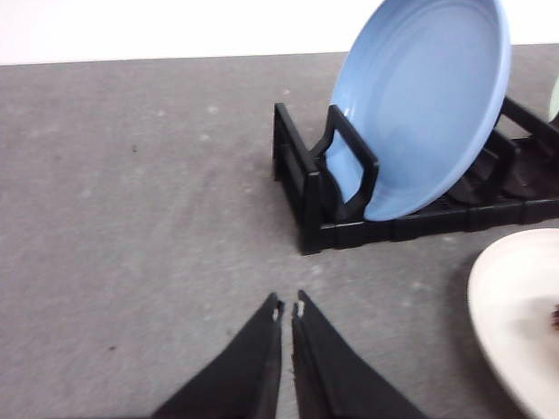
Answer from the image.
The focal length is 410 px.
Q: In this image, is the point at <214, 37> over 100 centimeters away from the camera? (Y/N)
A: N
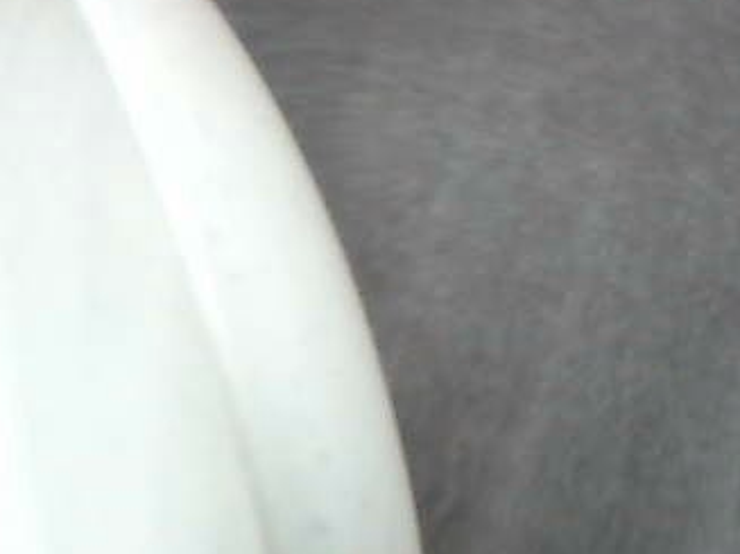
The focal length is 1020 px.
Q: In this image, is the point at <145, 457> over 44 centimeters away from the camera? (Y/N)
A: N
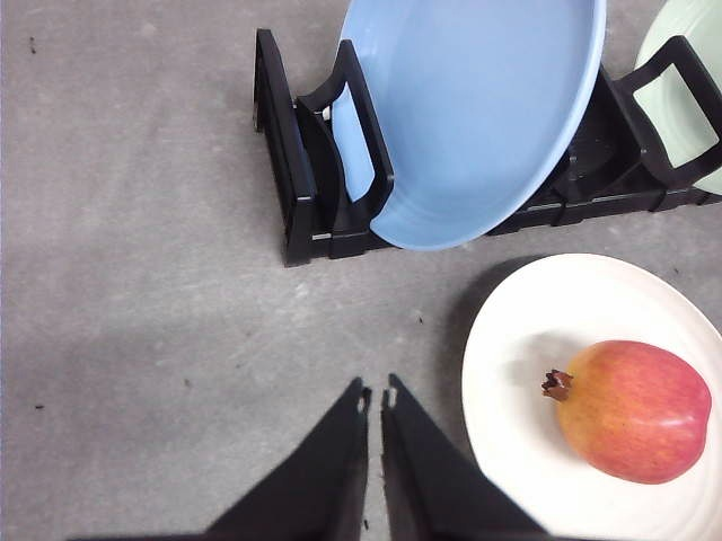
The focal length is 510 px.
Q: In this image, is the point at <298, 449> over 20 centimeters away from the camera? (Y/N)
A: N
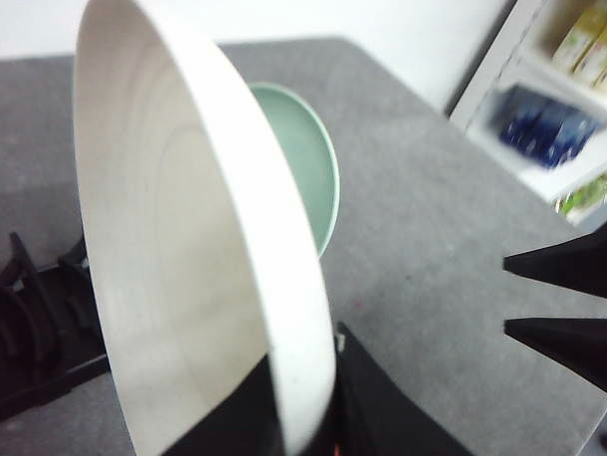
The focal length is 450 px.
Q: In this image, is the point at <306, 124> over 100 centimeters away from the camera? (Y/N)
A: N
